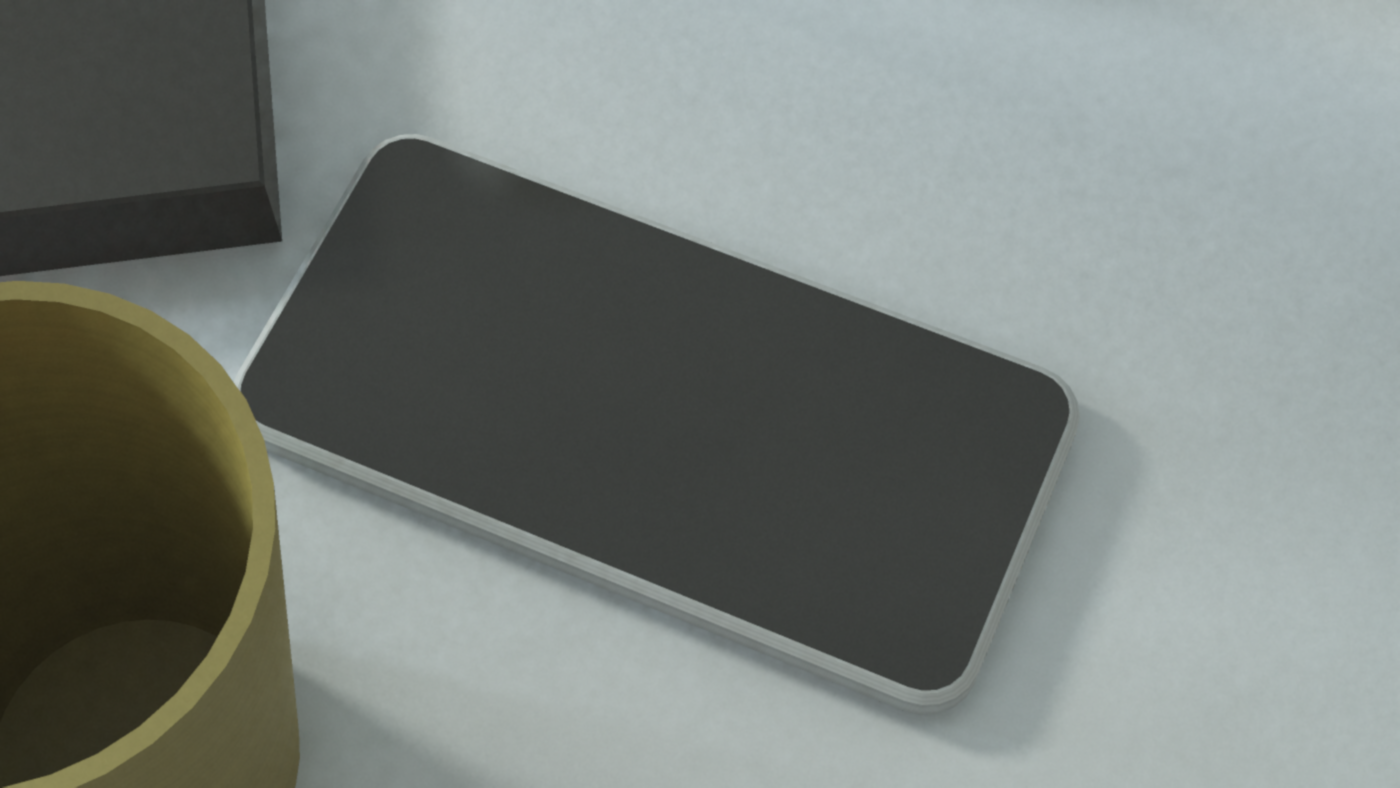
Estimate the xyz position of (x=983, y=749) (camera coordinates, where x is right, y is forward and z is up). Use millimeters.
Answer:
(48, 411, -61)

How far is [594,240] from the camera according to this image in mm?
447

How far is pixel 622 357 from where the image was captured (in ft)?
1.429

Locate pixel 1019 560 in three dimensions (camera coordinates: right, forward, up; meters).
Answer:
(0.056, 0.419, -0.029)

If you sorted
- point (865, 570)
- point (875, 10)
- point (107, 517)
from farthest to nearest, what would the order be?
point (875, 10) → point (865, 570) → point (107, 517)

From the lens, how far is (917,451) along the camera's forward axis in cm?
42.7

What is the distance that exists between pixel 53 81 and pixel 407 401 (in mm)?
91

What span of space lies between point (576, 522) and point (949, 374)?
0.073m

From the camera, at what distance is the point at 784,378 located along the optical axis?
1.423 feet

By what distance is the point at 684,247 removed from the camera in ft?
1.463

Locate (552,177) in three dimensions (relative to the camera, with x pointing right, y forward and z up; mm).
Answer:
(-28, 463, 42)

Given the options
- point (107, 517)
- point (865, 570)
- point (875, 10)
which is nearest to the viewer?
point (107, 517)

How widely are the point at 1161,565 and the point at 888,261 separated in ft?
0.254

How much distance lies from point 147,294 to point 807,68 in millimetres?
135

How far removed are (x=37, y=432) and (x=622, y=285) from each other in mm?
118

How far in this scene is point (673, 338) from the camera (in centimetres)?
43.7

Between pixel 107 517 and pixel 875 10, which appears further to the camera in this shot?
pixel 875 10

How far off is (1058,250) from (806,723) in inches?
4.17

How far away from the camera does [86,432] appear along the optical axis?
0.368 m

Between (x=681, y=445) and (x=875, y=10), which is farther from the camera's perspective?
(x=875, y=10)

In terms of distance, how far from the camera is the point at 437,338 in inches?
17.23

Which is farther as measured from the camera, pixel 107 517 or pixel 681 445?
pixel 681 445

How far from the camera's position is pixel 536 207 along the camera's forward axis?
45.0cm
